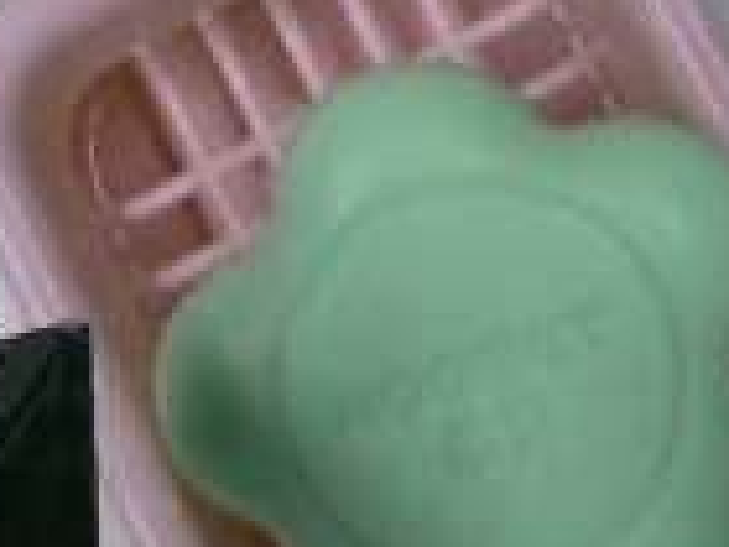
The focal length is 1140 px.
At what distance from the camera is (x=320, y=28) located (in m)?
0.14

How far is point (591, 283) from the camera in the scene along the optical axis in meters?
0.11

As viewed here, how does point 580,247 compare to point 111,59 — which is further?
point 111,59

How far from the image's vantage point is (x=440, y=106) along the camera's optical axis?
0.360 ft

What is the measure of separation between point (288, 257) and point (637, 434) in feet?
0.12

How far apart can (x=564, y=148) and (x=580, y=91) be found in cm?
2.8

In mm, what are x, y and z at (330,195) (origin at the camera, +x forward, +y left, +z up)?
(110, 3, 7)

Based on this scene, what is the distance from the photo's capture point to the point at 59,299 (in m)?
0.13

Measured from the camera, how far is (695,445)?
0.350 ft

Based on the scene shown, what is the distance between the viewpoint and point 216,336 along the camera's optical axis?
0.366ft

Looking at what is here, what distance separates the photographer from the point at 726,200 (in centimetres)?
10.9

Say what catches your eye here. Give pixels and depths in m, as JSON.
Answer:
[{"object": "pink soap dish", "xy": [39, 80], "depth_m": 0.129}, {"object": "green flower-shaped soap", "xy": [471, 408], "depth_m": 0.106}]

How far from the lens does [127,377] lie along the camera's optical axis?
12.7 centimetres

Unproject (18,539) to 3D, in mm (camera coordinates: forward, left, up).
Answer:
(79, 24, -19)
